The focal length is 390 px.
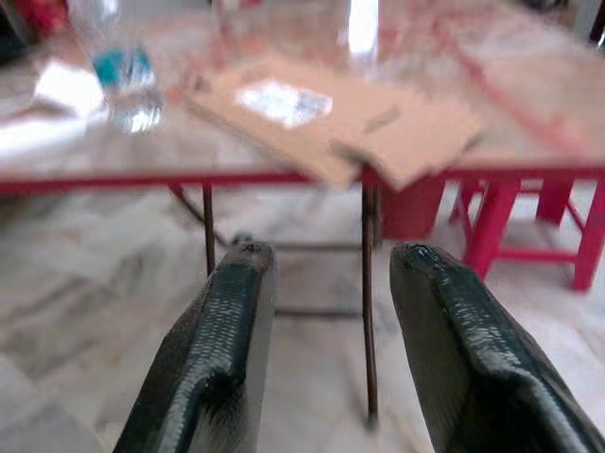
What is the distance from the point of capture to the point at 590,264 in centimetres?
92.3

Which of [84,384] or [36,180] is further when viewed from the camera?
[84,384]

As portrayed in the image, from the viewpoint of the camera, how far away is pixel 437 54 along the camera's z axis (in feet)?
1.580

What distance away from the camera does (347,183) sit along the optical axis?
0.874 feet

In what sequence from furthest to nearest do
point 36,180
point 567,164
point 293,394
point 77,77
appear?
point 293,394
point 77,77
point 36,180
point 567,164

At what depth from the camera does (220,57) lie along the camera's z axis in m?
0.565

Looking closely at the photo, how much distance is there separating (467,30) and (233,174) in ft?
1.566

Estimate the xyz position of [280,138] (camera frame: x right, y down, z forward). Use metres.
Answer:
(-0.021, -0.073, 0.322)

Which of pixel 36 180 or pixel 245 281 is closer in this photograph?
pixel 245 281

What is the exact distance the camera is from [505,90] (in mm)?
367

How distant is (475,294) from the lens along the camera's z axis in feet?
0.218

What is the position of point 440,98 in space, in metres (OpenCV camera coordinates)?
(0.128, -0.120, 0.361)

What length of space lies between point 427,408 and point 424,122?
281 mm

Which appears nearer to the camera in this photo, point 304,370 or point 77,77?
point 77,77

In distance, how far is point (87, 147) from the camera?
34.7 centimetres

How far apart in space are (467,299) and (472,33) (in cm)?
61.4

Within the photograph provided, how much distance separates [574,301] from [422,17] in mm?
784

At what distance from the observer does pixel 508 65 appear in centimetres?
42.6

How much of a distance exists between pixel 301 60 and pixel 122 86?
0.808 feet

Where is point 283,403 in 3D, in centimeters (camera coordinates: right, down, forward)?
(-4.8, 39.4, 84.3)

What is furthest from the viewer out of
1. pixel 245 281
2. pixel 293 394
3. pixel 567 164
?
pixel 293 394

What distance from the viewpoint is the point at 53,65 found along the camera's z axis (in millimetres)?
423

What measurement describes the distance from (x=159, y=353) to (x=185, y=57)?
0.624 m
